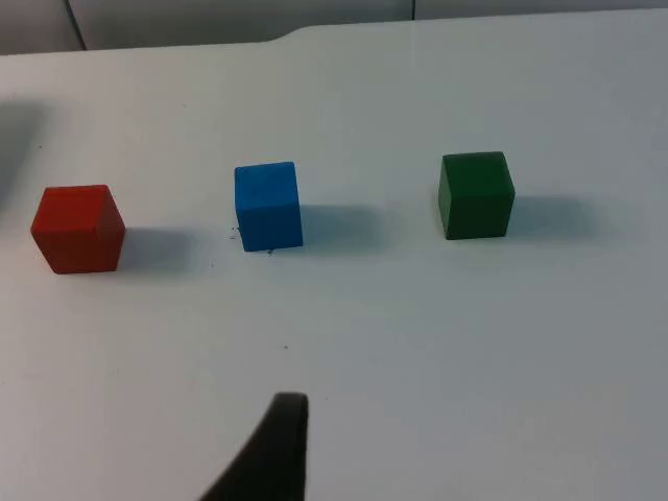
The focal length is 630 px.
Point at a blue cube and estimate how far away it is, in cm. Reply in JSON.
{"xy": [268, 205], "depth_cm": 48.5}
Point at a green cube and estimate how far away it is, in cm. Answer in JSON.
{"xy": [477, 194], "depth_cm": 48.3}
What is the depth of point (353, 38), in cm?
72.9
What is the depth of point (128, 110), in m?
0.66
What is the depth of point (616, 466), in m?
0.40
